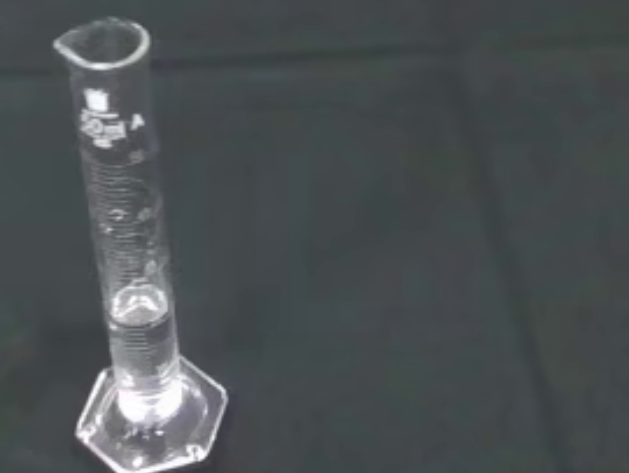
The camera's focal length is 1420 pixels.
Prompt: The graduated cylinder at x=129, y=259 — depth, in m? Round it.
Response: 0.52 m

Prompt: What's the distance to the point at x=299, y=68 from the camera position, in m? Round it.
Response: 0.77 m

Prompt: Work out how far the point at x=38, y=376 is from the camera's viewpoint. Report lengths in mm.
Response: 617 mm

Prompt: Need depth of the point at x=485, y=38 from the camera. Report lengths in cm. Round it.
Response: 78 cm

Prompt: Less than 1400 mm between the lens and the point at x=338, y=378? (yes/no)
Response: Yes

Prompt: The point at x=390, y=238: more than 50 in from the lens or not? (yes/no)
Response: No

